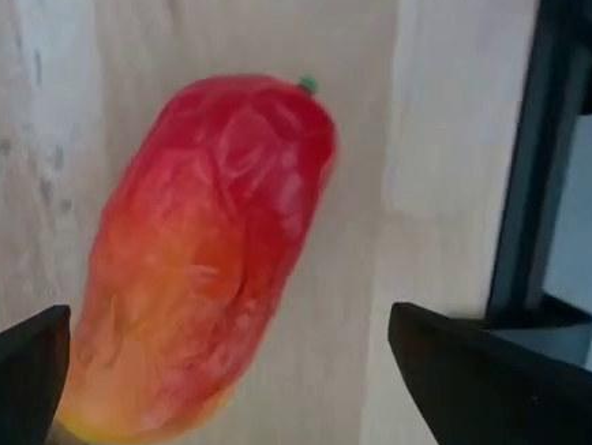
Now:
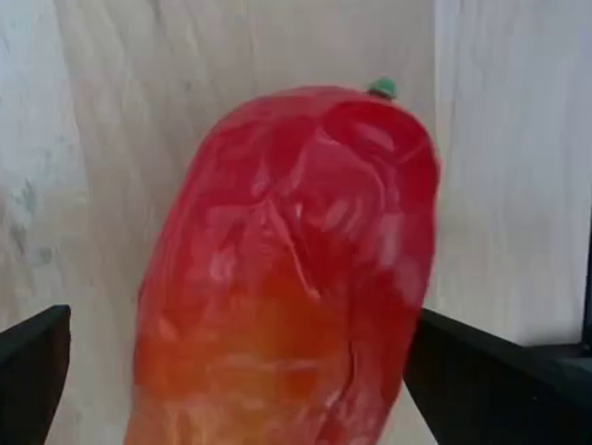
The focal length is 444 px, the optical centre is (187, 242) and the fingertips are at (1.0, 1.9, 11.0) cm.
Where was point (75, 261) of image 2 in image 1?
[90, 213]
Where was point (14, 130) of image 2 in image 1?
[52, 103]
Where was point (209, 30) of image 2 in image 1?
[215, 29]
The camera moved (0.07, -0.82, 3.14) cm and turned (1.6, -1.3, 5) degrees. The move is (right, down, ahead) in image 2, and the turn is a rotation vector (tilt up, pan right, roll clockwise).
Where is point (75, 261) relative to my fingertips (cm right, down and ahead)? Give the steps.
Same point in image 1: (90, 213)
Lens distortion: small
With the camera's turn undone = (90, 213) rotated by (-1.6, 1.3, -5) degrees = (99, 234)
Disparity in y = 234 - 261 = -27 px
Pixels from centre = 234 - 242 = -8 px
Depth = (focal length * move down - pixels from centre * move ahead) / disparity = (444 * (-0.82) - (-8) * 3.14) / (-27) = (-364.08 - (-25.12)) / (-27) = -338.96 / (-27) = 12.6 cm
Right of the camera = (x - centre x) * depth / focal length = (75 - 187) * 12.6 / 444 = -3.2 cm
Down from the camera = (y - centre y) * depth / focal length = (261 - 242) * 12.6 / 444 = 0.5 cm
Offset = (right, down, depth) - fingertips = (-3.2, 0.5, 12.6) - (1.0, 1.9, 11.0) = (-4.2, -1.4, 1.6) cm
Is that point where the fingertips would close? no
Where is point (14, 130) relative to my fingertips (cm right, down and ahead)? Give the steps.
Same point in image 1: (52, 103)
Lens distortion: small
With the camera's turn undone = (52, 103) rotated by (-1.6, 1.3, -5) degrees = (53, 129)
Disparity in x = 53 - 14 = 39 px
Pixels from centre = 53 - 187 = -134 px
Depth = (focal length * move right - pixels from centre * move ahead) / disparity = (444 * 0.07 - (-134) * 3.14) / 39 = (31.08 - (-420.76)) / 39 = 451.84 / 39 = 11.6 cm
Right of the camera = (x - centre x) * depth / focal length = (14 - 187) * 11.6 / 444 = -4.5 cm
Down from the camera = (y - centre y) * depth / focal length = (130 - 242) * 11.6 / 444 = -2.9 cm
Offset = (right, down, depth) - fingertips = (-4.5, -2.9, 11.6) - (1.0, 1.9, 11.0) = (-5.5, -4.8, 0.6) cm
Is that point where the fingertips would close? no
